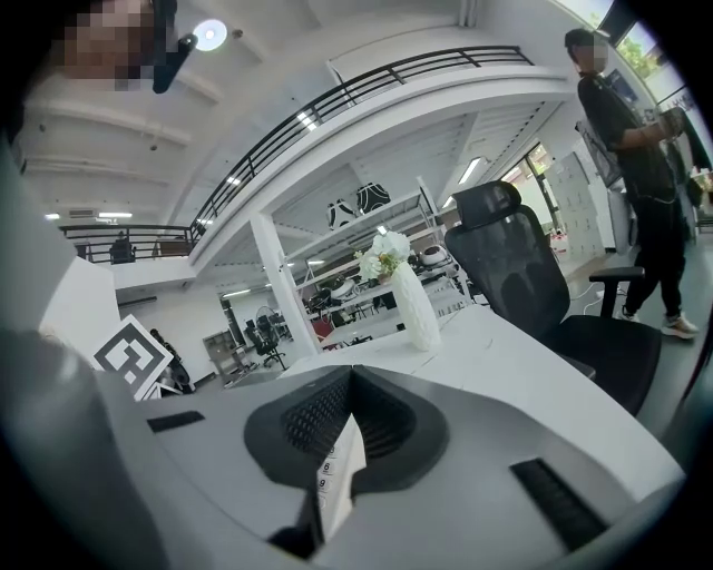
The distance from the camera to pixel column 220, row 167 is 3.98 m.
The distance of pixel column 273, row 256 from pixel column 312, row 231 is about 2.36 m.
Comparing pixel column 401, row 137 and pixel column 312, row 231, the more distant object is pixel column 312, row 231.
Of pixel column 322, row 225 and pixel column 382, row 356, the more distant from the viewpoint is pixel column 322, row 225.
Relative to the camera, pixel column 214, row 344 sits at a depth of 3.60 m.
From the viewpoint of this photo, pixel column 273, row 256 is 2.09 m away.
